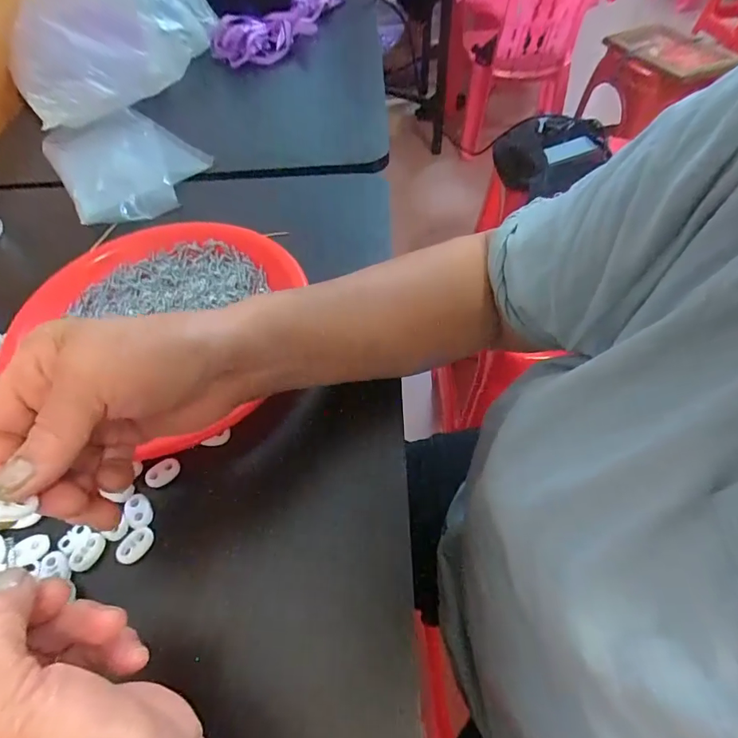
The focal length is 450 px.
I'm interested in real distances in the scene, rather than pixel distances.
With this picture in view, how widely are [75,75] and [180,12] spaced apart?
170 millimetres

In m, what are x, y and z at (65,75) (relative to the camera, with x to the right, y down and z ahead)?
(-0.353, -0.342, 0.528)

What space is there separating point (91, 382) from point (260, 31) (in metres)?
0.71

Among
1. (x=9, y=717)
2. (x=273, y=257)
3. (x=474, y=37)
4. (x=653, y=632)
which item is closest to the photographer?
(x=9, y=717)

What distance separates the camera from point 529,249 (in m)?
0.29

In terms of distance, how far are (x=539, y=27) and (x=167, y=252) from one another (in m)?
1.63

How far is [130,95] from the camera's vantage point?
0.59 meters

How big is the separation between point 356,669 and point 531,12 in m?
1.85

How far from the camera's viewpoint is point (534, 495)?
25.4cm

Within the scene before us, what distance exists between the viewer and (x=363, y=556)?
0.41 metres

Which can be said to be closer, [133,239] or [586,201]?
[586,201]

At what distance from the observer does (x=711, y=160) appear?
0.627 feet

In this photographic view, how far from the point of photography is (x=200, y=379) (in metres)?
0.22

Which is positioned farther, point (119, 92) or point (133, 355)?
point (119, 92)

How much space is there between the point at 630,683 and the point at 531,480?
9.8 centimetres

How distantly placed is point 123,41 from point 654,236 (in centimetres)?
65.5

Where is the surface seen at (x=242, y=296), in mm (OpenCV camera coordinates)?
(-108, -62, 388)

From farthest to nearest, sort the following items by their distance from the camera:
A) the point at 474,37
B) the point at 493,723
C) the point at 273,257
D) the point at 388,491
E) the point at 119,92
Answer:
the point at 474,37 → the point at 119,92 → the point at 388,491 → the point at 273,257 → the point at 493,723

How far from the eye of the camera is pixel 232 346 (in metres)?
0.23

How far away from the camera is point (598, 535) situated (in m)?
0.21

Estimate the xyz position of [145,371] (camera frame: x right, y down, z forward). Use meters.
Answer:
(-0.102, 0.001, 0.208)

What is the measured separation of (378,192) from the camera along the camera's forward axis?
1.760ft

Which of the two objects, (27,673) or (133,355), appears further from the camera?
(133,355)
